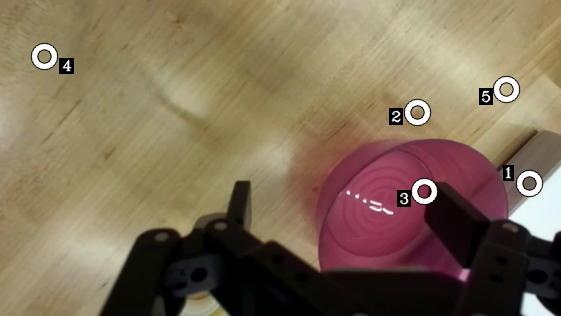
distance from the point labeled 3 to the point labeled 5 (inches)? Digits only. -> 3.5
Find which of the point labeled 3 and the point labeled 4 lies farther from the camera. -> point labeled 3
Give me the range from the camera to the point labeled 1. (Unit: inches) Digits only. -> 8.6
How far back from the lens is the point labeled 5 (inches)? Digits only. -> 8.8
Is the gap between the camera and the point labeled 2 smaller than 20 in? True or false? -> true
